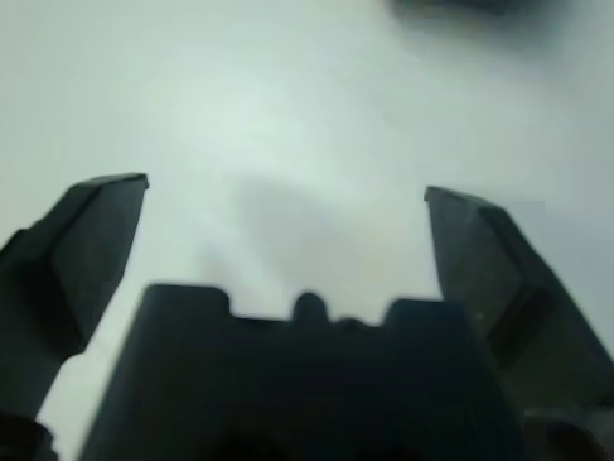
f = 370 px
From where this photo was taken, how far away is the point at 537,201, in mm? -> Roughly 129 millimetres.
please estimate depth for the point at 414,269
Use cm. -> 13.2 centimetres.
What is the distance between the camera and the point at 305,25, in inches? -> Estimated at 5.9 inches.
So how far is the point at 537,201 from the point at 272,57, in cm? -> It comes to 11.1 centimetres.
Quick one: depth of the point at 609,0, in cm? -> Around 13.6 centimetres.
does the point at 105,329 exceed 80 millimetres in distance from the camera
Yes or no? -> yes
